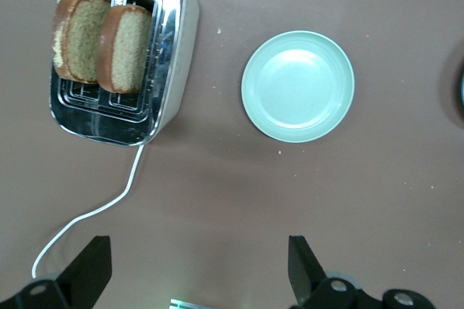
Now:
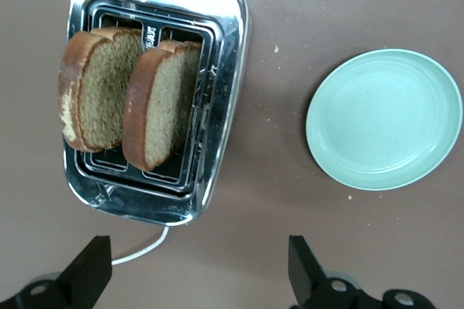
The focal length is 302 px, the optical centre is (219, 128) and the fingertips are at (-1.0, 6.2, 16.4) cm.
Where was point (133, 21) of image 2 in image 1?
out of view
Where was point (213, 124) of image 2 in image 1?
[161, 64]
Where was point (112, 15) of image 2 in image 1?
out of view
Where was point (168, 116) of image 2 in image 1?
[129, 56]
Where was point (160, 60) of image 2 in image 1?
[123, 11]
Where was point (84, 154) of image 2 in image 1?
[67, 84]
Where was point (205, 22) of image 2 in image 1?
out of view
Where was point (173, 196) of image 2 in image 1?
[132, 120]
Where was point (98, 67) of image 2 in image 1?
[81, 17]
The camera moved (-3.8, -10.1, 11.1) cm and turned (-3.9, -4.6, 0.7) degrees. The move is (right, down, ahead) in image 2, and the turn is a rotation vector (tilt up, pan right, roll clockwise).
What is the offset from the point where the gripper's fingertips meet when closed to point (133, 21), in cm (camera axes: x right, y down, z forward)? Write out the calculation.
In image 1: out of view, so can't triangulate
Depth by eye: about 25.2 cm
Right of the camera = (x - centre x) * depth / focal length = (133 - 219) * 25.2 / 302 = -7.2 cm
Down from the camera = (y - centre y) * depth / focal length = (21 - 128) * 25.2 / 302 = -8.9 cm
From the fingertips = (right, down, depth) - fingertips = (-7.2, -8.9, 25.2) - (-1.0, 6.2, 16.4) = (-6.2, -15.1, 8.8) cm
Between the fingers? no
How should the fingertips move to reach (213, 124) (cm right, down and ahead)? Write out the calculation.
In image 1: (161, 64)
Lens distortion: small
Without the rotation = (161, 64) rotated by (3.9, 4.6, -0.7) degrees = (184, 44)
Parallax in y = 44 - 124 = -80 px
Pixels from centre = 44 - 128 = -84 px
Depth = (focal length * move down - pixels from centre * move ahead) / parallax = (302 * (-10.1) - (-84) * 11.1) / (-80) = (-3050.2 - (-932.4)) / (-80) = -2117.8 / (-80) = 26.5 cm
Right of the camera = (x - centre x) * depth / focal length = (213 - 219) * 26.5 / 302 = -0.5 cm
Down from the camera = (y - centre y) * depth / focal length = (124 - 128) * 26.5 / 302 = -0.4 cm
From the fingertips = (right, down, depth) - fingertips = (-0.5, -0.4, 26.5) - (-1.0, 6.2, 16.4) = (0.5, -6.6, 10.1) cm
Between the fingers? no
